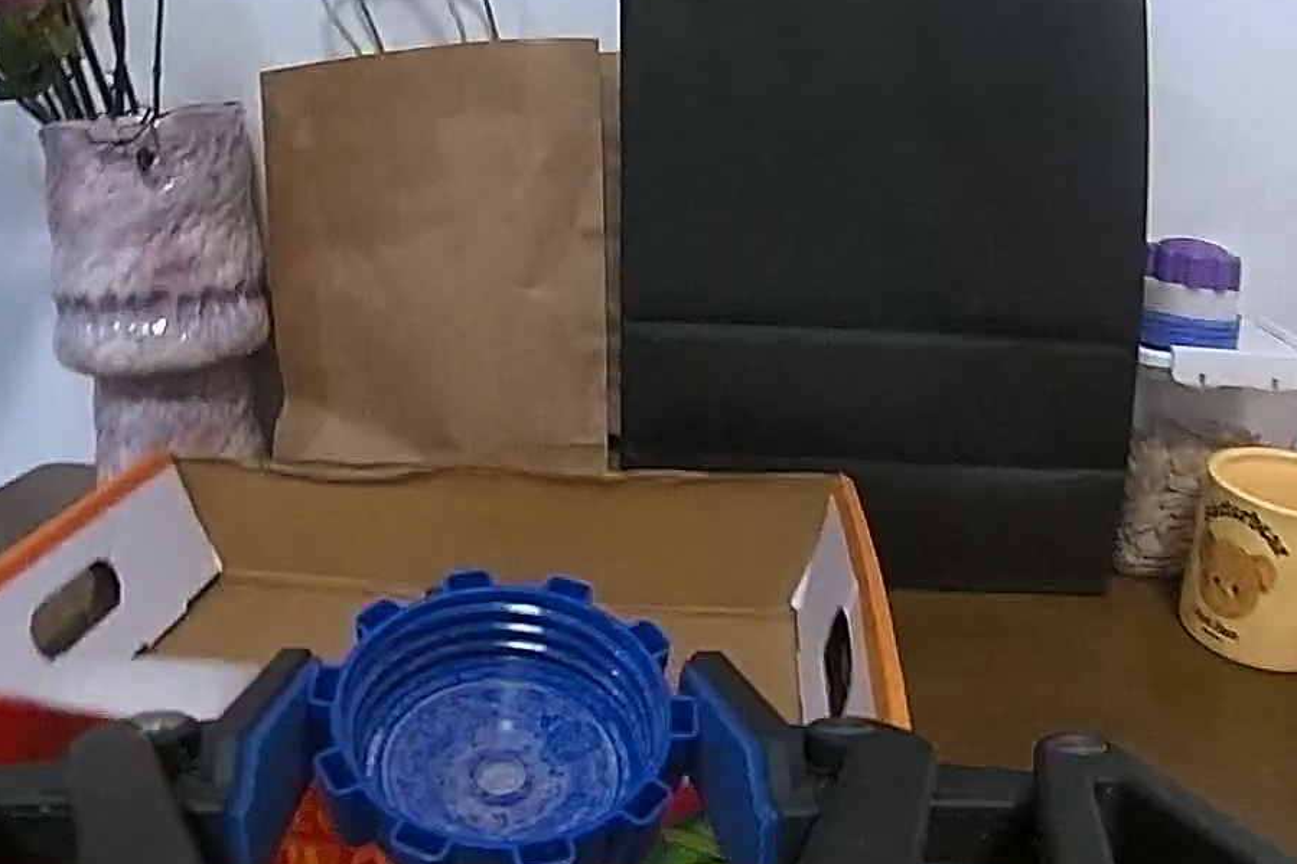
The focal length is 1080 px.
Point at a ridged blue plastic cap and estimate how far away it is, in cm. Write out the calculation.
Pixel: (504, 737)
Edge pixels: (316, 729), (688, 755)
Size in pixels = √((688 - 316)² + (755 - 729)²) = 373 px
True size ≈ 4.5 cm
Distance = focal length × true size / size in pixels = 1080 × 4.5 / 373 = 13.0 cm
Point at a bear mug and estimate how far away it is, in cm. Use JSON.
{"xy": [1290, 541], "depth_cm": 37.0}
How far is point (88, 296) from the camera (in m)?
0.570
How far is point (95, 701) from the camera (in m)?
0.348
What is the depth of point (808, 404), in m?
0.498
